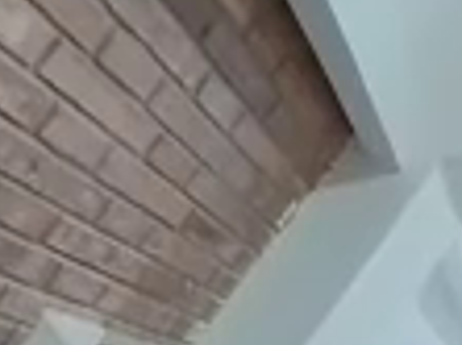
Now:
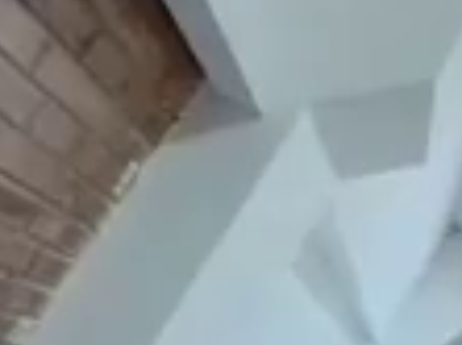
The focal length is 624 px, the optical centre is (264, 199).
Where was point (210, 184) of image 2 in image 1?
[353, 225]
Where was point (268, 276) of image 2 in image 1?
[395, 308]
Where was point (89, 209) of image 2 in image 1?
[257, 238]
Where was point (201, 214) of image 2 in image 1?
[348, 247]
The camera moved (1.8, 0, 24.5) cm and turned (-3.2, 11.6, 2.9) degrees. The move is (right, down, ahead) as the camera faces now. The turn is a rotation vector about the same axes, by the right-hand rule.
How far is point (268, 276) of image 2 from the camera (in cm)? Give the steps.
Same point in image 1: (395, 308)
Lens distortion: small
Corrected for the turn = (395, 308) rotated by (3.2, -11.6, -2.9) degrees = (271, 267)
Parallax in y = 267 - 276 = -9 px, too small to triangulate
Estimated depth ≈ 128.8 cm
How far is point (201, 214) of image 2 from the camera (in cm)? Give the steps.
Same point in image 1: (348, 247)
Lens distortion: small
Corrected for the turn = (348, 247) rotated by (3.2, -11.6, -2.9) degrees = (222, 211)
Parallax in x = 222 - 201 = 21 px
Pixels from centre = 222 - 264 = -42 px
Depth = (focal length × move right - pixels from centre × move ahead) / parallax = (624 × 1.8 - (-42) × 24.5) / 21 = (1123.2 - (-1029)) / 21 = 2152.2 / 21 = 102.5 cm
